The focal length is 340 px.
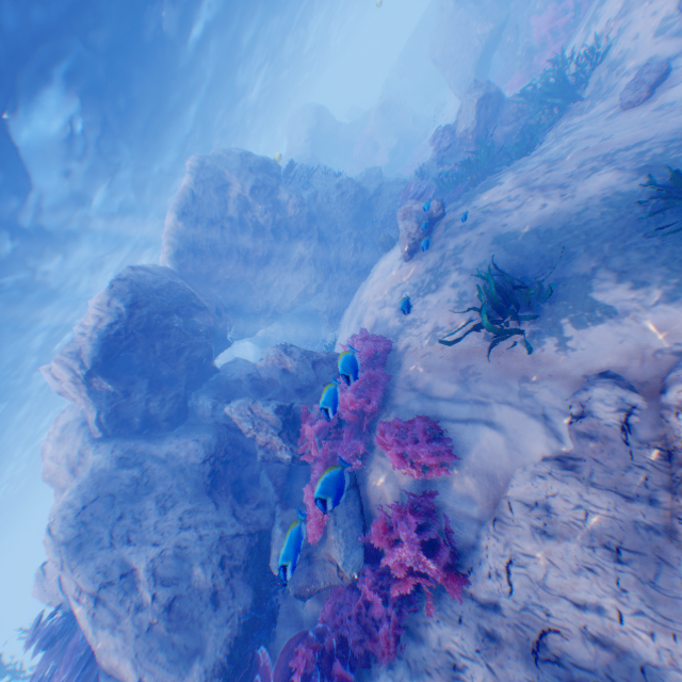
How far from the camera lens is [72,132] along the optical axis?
11.2m

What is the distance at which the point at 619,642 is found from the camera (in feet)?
12.4

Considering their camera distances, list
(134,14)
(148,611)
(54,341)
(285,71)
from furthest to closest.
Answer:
(285,71), (54,341), (134,14), (148,611)

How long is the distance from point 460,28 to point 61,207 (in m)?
21.3

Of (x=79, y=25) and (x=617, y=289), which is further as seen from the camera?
(x=79, y=25)

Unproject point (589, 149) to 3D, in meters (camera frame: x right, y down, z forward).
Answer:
(5.67, -4.36, 7.77)

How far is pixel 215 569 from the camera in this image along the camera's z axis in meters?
6.63

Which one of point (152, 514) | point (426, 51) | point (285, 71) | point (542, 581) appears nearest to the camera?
point (542, 581)

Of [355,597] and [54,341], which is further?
[54,341]

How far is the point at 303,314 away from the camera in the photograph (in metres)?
19.6

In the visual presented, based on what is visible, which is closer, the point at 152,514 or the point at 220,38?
the point at 152,514

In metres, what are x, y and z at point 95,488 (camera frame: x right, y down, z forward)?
(-5.62, 3.38, 7.81)

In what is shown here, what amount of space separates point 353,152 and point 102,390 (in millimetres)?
28638

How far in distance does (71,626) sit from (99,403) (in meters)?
5.04

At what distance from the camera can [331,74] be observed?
58.3m

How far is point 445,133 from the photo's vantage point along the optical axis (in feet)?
47.7

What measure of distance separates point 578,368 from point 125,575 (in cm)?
901

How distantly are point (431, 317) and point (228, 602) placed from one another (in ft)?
23.0

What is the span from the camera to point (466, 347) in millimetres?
6488

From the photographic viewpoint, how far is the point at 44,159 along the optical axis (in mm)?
10805

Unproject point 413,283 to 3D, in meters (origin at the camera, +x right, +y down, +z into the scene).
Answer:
(1.92, -1.50, 8.99)

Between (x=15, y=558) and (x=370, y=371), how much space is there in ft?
332

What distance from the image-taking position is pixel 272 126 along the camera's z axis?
3962 centimetres
